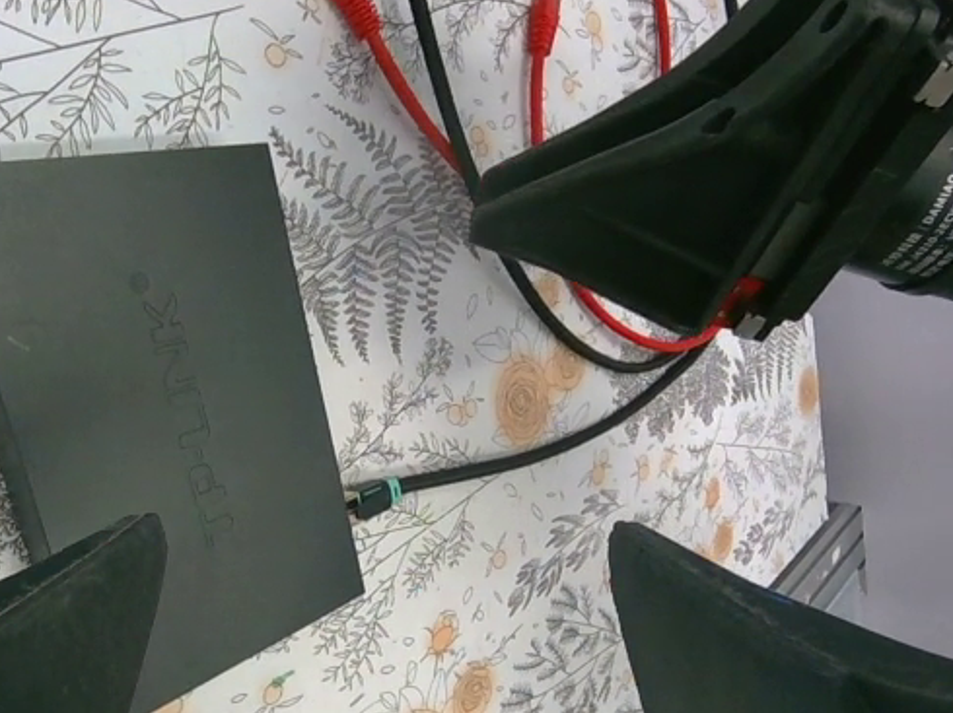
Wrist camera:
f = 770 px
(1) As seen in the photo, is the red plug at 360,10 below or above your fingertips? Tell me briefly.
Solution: The red plug at 360,10 appears above the fingertips in the photo.
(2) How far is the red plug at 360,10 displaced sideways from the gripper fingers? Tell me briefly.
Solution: 1.2 centimeters to the left or so.
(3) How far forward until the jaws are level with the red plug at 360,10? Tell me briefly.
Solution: Approx. 23.2 centimeters.
